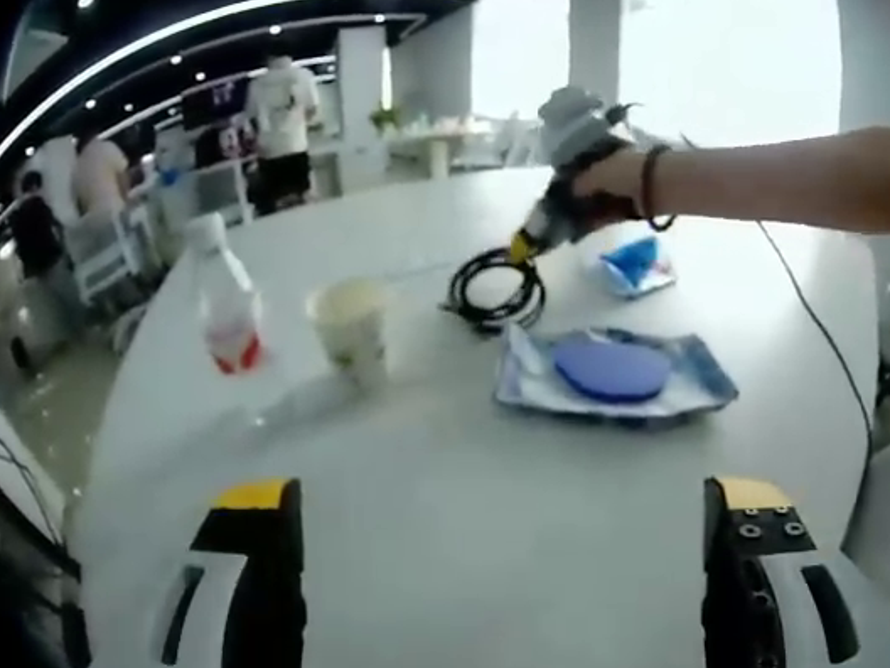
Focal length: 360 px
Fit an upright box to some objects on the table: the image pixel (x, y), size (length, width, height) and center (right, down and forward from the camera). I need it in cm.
small blue package: [698, 383]; [21.1, 10.4, 2.0]; [14.9, 3.7, 27.8] cm

